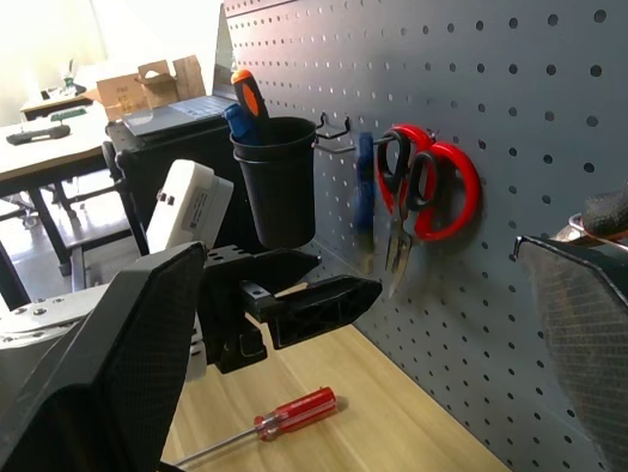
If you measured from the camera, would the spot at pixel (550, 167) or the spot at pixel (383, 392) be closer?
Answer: the spot at pixel (550, 167)
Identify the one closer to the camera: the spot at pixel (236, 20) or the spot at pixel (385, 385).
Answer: the spot at pixel (385, 385)
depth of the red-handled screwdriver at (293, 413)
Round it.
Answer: 47 centimeters
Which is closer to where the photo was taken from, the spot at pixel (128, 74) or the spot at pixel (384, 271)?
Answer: the spot at pixel (384, 271)
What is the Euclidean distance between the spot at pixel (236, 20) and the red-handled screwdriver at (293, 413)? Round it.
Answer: 48 centimeters
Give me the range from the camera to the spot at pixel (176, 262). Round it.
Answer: 9 centimeters
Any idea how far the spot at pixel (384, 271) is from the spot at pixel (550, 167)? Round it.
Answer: 24 centimeters
